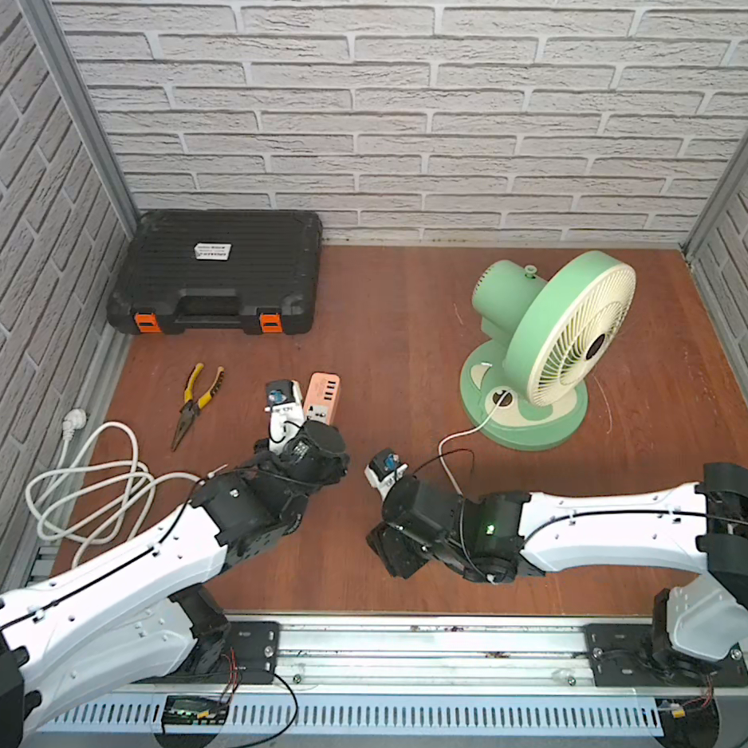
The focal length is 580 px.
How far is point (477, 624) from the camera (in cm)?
78.9
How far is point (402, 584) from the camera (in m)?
0.815
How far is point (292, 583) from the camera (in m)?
0.815
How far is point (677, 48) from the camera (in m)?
0.939
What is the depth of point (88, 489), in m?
0.875
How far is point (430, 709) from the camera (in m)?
0.721
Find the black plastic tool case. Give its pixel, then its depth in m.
(253, 269), 1.103 m
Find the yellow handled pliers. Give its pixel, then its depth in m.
(190, 407), 0.977 m
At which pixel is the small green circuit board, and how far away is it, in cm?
(178, 710), 73.4 cm
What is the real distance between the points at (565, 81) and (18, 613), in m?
1.002
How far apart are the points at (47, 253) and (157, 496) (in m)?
0.423
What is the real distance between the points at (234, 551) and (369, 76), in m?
0.758
